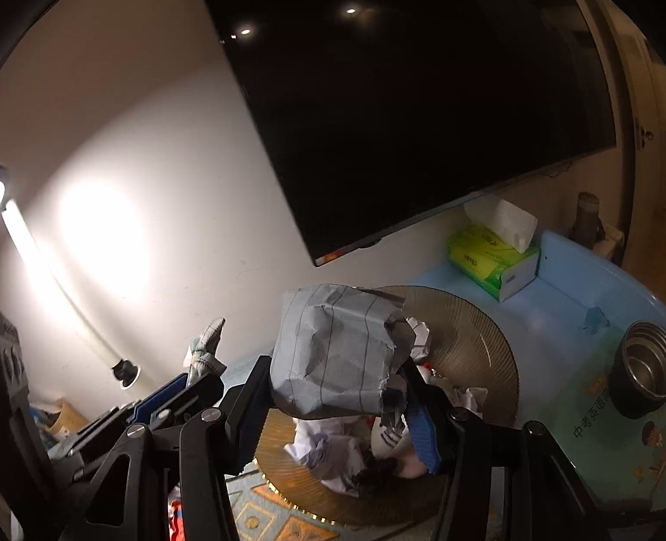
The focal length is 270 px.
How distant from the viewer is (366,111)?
0.208 metres

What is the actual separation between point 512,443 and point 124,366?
41.1 centimetres

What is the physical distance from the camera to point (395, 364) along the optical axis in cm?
8.8

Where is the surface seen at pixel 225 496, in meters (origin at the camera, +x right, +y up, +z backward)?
(-0.026, -0.054, -0.043)

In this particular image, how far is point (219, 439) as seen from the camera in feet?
0.210

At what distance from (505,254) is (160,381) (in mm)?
586

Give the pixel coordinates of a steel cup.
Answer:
(644, 368)

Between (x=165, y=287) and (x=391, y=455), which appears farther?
(x=165, y=287)

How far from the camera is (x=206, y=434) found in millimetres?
61

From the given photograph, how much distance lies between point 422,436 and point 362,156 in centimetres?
22.0

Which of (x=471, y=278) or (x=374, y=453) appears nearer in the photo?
(x=374, y=453)

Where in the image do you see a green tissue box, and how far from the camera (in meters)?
(491, 259), 0.342 meters

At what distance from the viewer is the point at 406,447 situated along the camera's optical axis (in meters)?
0.179

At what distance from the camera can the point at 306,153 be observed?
0.212 m

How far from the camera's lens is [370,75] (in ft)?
0.634

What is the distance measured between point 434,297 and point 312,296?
23.1 cm

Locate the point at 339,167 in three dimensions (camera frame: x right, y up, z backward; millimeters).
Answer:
(6, 91, -225)

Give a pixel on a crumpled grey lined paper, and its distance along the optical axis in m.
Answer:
(334, 355), 0.090 m

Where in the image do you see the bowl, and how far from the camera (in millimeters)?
(482, 346), 233 millimeters

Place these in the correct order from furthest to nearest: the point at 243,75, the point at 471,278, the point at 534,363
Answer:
the point at 471,278 > the point at 534,363 > the point at 243,75

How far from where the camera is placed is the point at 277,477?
183 millimetres
